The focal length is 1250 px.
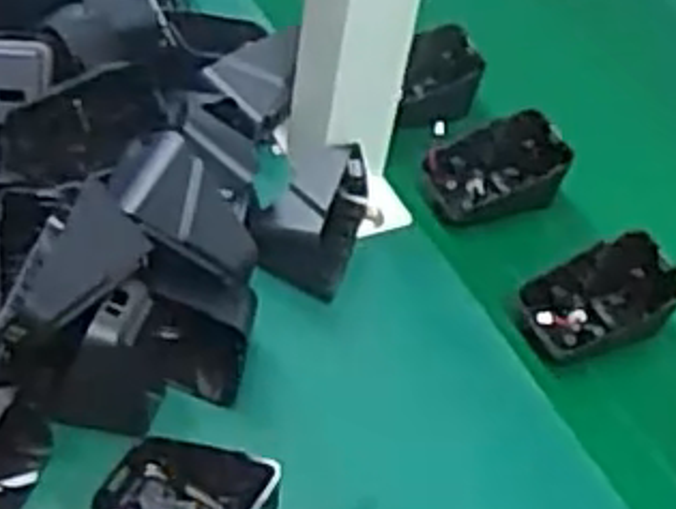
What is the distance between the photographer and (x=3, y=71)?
561 millimetres

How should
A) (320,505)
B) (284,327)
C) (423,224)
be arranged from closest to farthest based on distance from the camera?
(320,505)
(284,327)
(423,224)

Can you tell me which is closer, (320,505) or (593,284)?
(320,505)

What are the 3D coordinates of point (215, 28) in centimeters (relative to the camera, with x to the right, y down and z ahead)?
(-6.7, -12.3, 67.6)

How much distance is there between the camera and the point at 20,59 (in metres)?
0.564

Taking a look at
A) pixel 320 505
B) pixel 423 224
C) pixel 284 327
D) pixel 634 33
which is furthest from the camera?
pixel 634 33

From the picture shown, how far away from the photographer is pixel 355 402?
1.809ft

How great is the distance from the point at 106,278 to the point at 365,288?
158 mm

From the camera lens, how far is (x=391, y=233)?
0.632m

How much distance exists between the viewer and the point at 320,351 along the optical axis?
1.872 ft

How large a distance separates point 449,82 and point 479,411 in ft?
0.690

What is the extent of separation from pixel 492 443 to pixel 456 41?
0.835 ft

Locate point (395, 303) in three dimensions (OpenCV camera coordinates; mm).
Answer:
(27, 23, 597)

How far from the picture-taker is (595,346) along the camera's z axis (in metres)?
0.580

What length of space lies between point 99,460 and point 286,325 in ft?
0.373

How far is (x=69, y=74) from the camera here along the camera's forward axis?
0.566 meters

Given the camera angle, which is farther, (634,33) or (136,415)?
(634,33)

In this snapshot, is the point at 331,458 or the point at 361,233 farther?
the point at 361,233

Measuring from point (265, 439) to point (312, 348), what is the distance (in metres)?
0.055

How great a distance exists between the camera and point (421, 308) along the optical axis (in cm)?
59.2

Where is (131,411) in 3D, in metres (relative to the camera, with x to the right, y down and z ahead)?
(-0.089, 0.068, 0.534)

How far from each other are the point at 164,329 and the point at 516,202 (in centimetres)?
20.6

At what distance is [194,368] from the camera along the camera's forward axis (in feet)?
1.801
